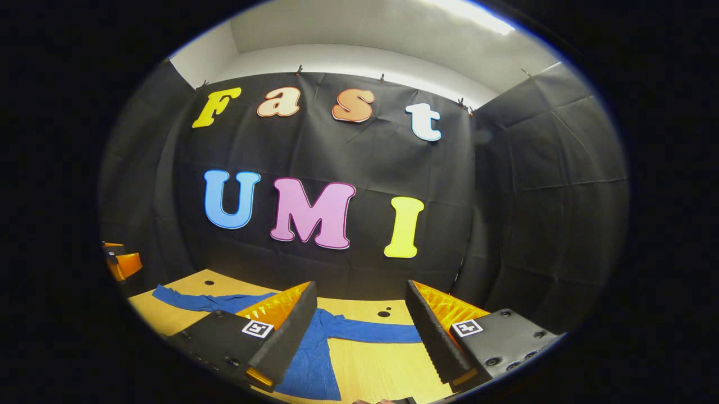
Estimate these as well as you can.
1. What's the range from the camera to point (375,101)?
80.7 cm.
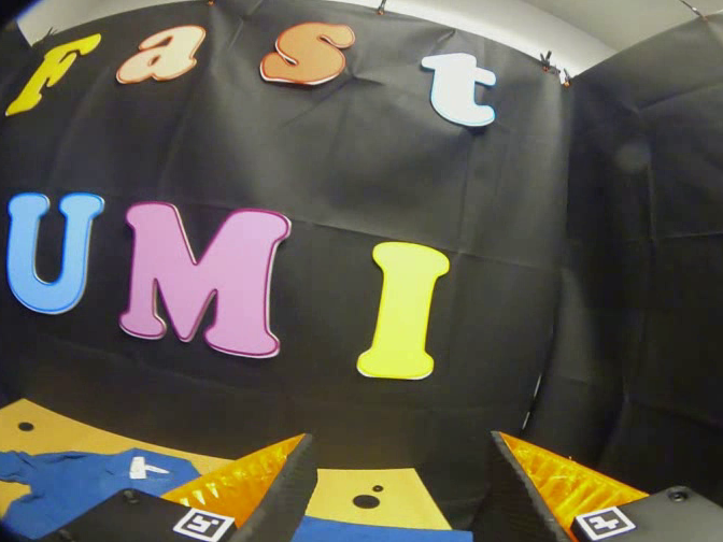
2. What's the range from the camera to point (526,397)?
72.5 cm.
